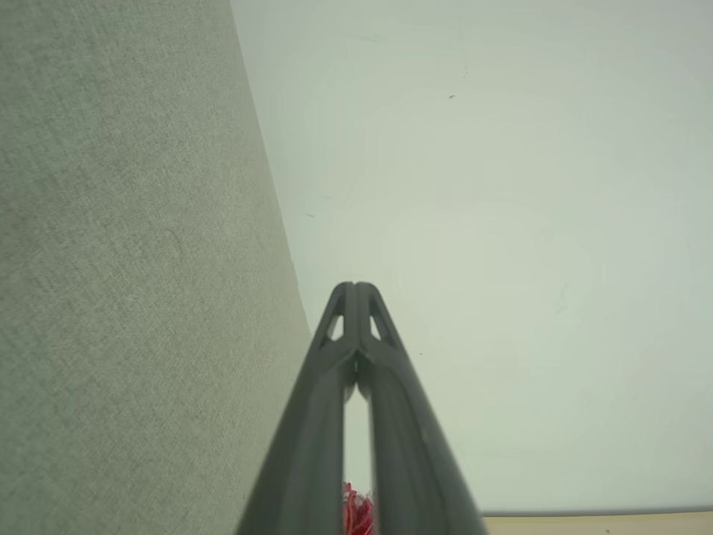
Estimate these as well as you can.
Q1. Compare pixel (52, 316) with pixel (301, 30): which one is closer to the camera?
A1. pixel (52, 316)

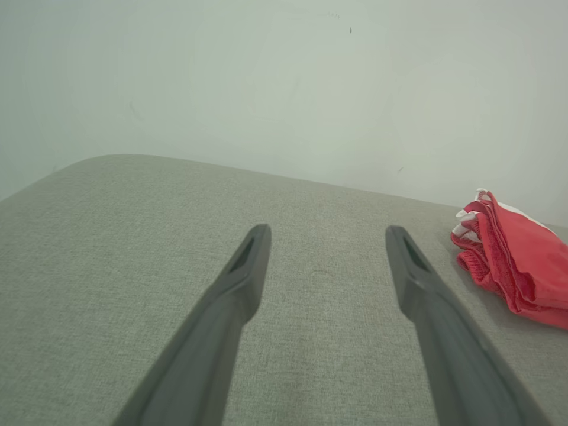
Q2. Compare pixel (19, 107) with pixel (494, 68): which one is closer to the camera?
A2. pixel (494, 68)

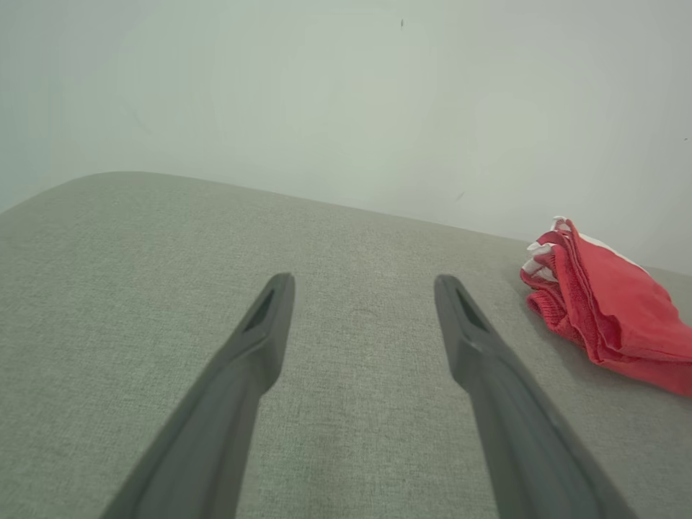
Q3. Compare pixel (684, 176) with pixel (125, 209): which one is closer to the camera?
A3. pixel (125, 209)

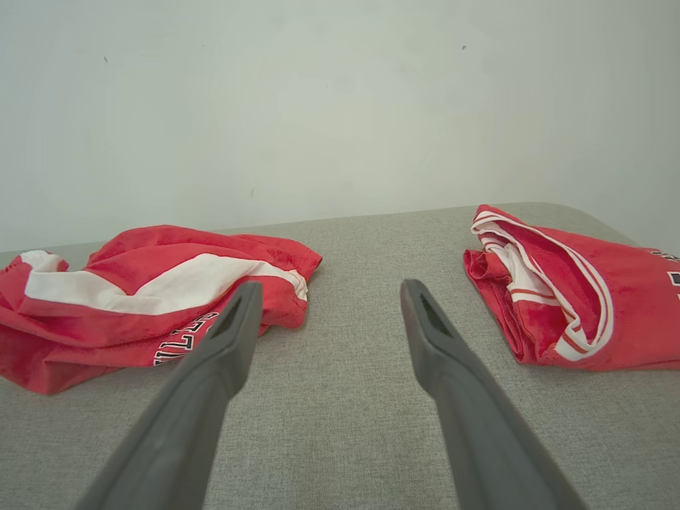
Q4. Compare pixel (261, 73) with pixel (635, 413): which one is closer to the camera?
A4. pixel (635, 413)

